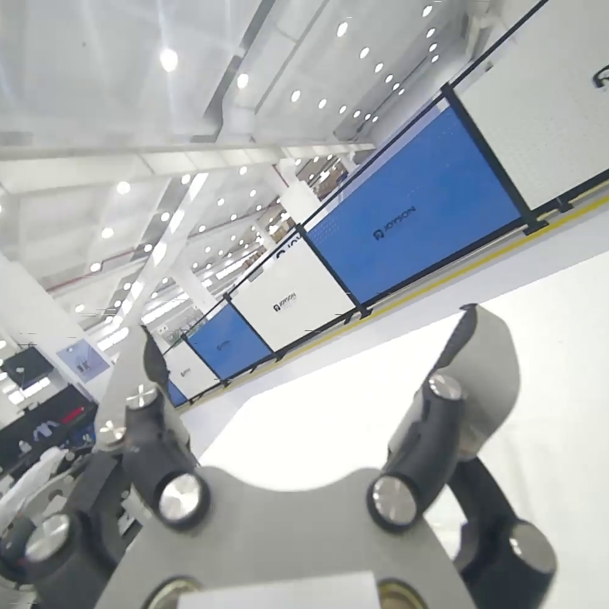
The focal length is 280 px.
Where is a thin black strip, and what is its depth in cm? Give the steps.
Position in the image: (457, 107)
Edge pixels: (441, 88), (537, 229)
Size in the image = √((537 - 441)² + (229 - 88)²) = 171 px
Real size ≈ 92.2 cm
Distance from the camera = focal length · real size / size in the image = 280 · 92.2 / 171 = 151.0 cm
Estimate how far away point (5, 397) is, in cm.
375.8
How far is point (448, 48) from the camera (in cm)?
458.2
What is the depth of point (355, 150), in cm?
518.3
